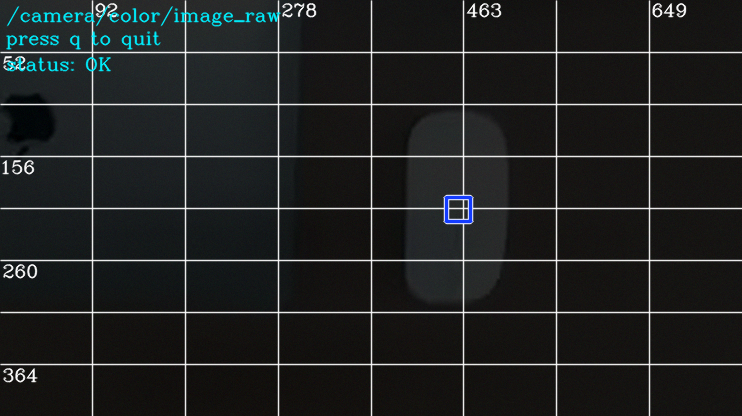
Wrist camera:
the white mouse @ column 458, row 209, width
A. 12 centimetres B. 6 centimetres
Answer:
B. 6 centimetres
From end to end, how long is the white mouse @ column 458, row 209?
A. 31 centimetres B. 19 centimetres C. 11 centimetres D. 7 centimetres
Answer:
C. 11 centimetres
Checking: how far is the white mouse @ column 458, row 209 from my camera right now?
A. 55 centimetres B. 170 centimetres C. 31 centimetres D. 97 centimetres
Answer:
A. 55 centimetres
